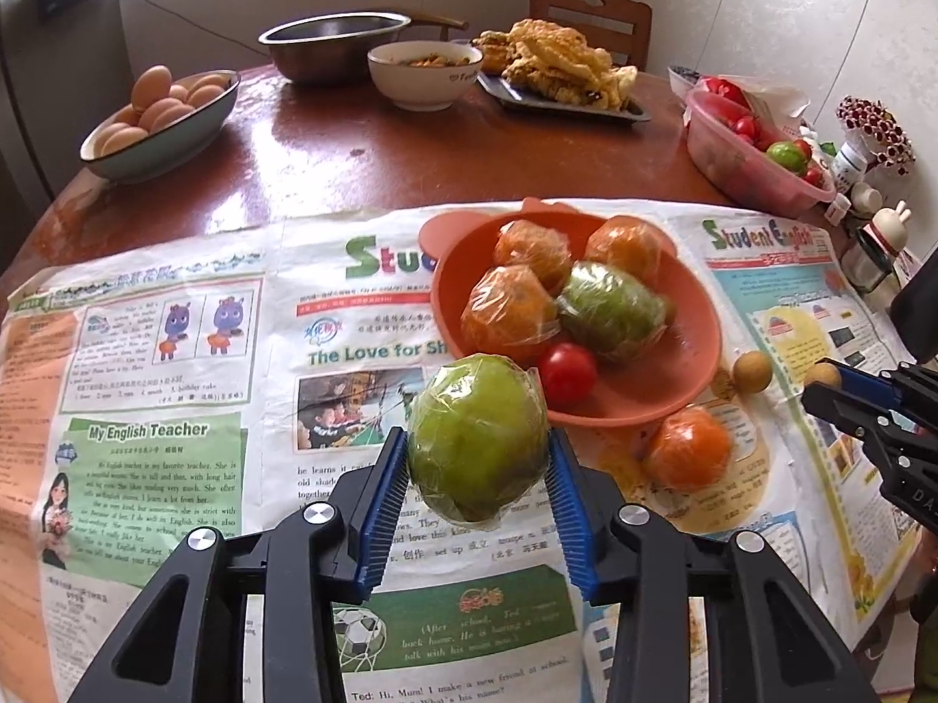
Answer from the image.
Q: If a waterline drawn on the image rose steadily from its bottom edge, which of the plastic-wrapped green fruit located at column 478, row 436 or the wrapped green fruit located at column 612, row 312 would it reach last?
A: the wrapped green fruit
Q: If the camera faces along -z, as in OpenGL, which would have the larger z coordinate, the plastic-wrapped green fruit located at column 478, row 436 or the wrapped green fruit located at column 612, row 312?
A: the plastic-wrapped green fruit
